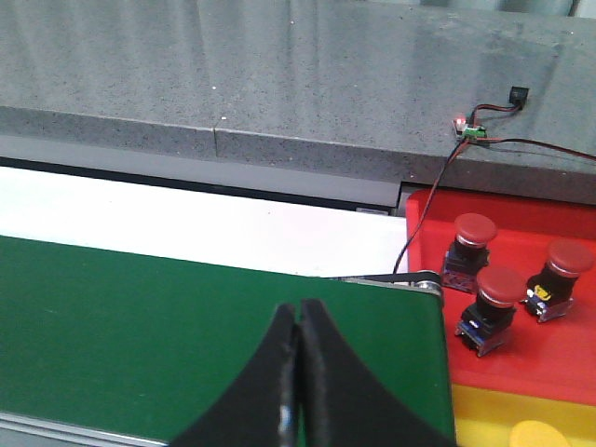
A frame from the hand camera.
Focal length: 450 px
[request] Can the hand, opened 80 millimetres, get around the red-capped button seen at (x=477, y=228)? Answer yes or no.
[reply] Yes
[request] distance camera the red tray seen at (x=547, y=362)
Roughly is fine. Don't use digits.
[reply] Three hundred ninety-seven millimetres
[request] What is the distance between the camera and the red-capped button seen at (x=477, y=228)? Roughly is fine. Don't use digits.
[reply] Four hundred nineteen millimetres
